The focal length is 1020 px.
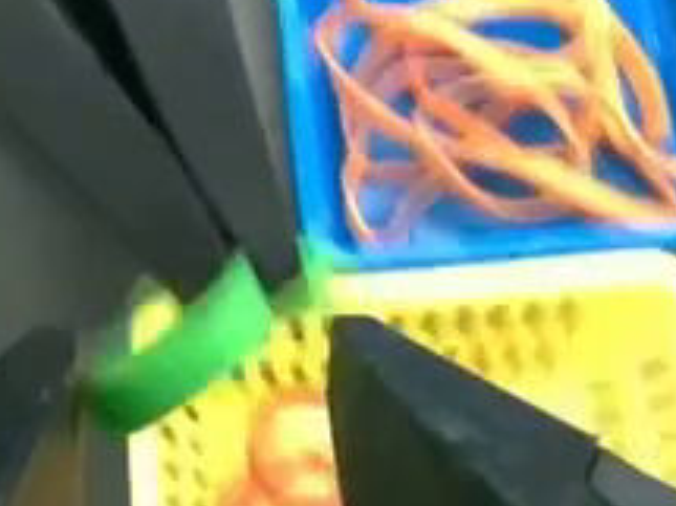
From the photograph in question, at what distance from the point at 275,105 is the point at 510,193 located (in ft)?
0.217

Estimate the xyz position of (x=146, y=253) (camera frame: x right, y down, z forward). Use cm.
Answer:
(-1.7, 0.0, 9.2)

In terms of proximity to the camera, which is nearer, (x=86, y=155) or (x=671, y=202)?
(x=86, y=155)

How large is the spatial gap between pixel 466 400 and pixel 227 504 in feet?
0.574

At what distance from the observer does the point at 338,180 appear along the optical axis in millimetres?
271

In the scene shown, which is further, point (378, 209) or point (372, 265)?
point (378, 209)

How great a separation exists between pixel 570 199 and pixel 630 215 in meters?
0.014

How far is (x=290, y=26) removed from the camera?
0.229 m

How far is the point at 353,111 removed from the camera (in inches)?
10.70

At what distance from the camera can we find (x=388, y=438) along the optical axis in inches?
3.60

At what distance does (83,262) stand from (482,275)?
11.0 cm

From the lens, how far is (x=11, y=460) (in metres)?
0.069

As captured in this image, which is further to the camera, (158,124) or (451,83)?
(451,83)

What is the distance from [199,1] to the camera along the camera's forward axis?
3.57 inches

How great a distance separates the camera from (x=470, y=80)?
27.6 cm

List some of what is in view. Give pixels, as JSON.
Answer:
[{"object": "green rubber band", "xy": [171, 334]}]

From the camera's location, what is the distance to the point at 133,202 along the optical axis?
9.1 centimetres

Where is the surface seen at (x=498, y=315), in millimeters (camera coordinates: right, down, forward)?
(32, 13, 230)
